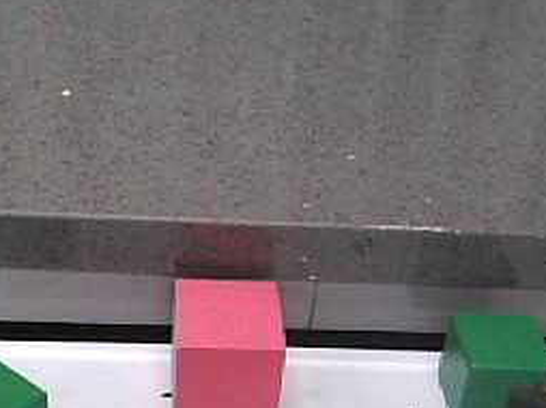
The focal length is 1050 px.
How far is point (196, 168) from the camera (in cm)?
64.9
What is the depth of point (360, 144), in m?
0.685
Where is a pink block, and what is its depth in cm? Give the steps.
Location: (228, 321)
Opposite edges: (175, 354), (284, 354)
Apparent size = 284 − 175 = 109 px
Real size ≈ 5.9 cm
Distance from the camera = focal length × real size / apparent size = 1050 × 5.9 / 109 = 56.8 cm
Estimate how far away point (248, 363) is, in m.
0.568
